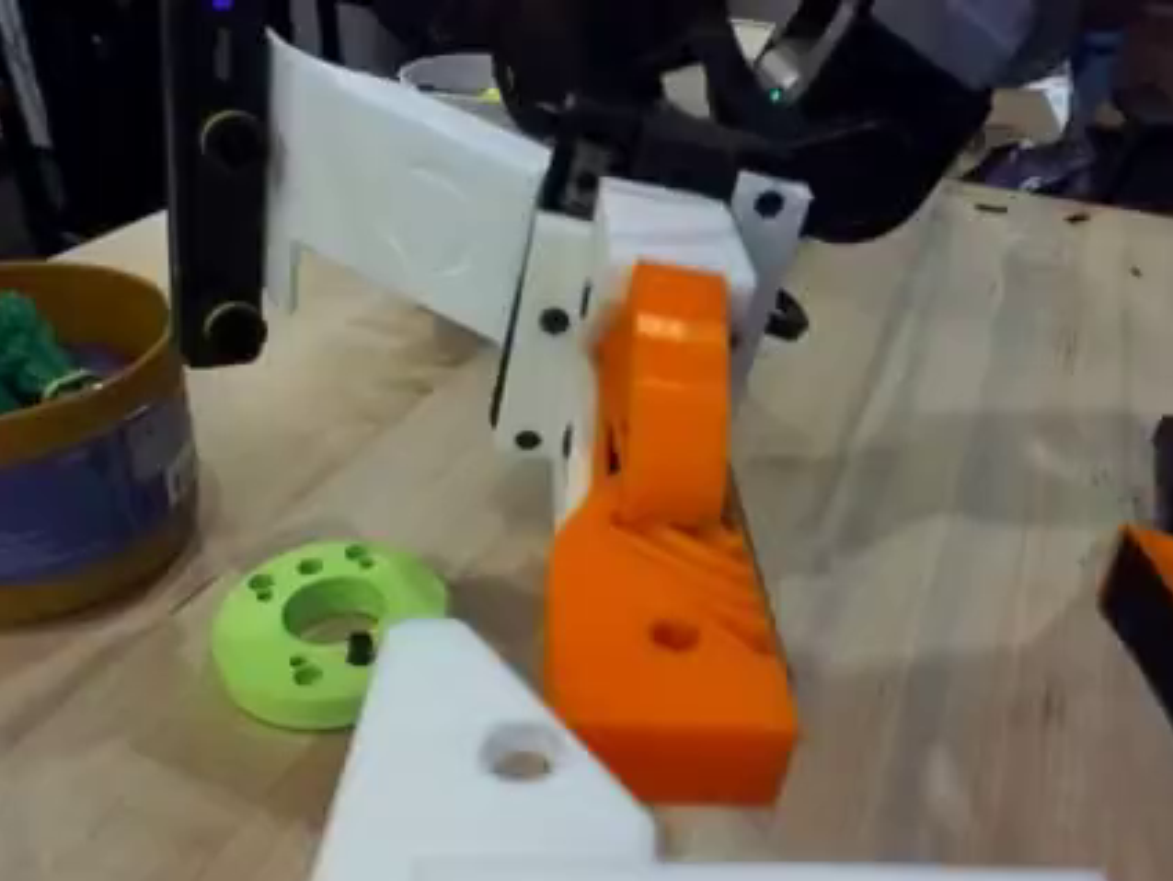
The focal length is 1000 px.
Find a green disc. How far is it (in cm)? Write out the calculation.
Pixel: (313, 606)
Endpoints: (246, 712), (382, 548)
Size in pixels = √((382 − 246)² + (712 − 548)²) = 213 px
Actual size ≈ 8.4 cm
Distance = focal length × actual size ÷ size in pixels = 1000 × 8.4 ÷ 213 = 39.4 cm
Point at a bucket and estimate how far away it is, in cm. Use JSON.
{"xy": [20, 512], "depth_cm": 35.8}
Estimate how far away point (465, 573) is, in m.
0.44
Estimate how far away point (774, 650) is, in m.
0.17
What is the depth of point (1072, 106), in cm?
161.1
